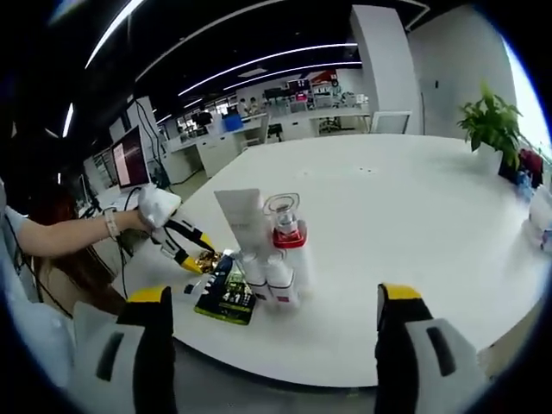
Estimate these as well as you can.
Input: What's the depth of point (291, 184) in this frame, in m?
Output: 0.599
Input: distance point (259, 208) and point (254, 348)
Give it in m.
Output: 0.199
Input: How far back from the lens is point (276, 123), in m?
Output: 2.403
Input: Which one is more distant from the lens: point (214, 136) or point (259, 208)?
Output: point (214, 136)
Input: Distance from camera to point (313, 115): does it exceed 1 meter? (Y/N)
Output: Y
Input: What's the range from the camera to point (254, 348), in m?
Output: 0.198
